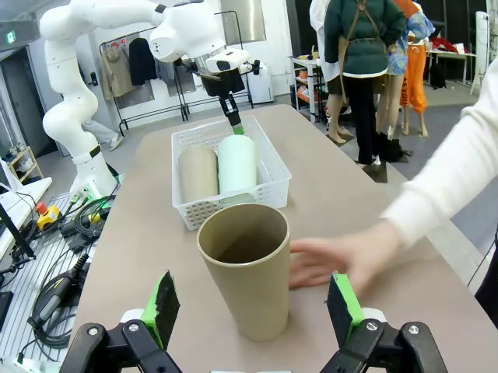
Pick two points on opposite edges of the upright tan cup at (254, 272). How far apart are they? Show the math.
Physical span ≈ 7.3 cm
Opposite edges: (209, 272), (288, 272)
Apparent span = 288 - 209 = 79 px
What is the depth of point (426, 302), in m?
0.308
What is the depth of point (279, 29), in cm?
354.4
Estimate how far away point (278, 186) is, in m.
0.486
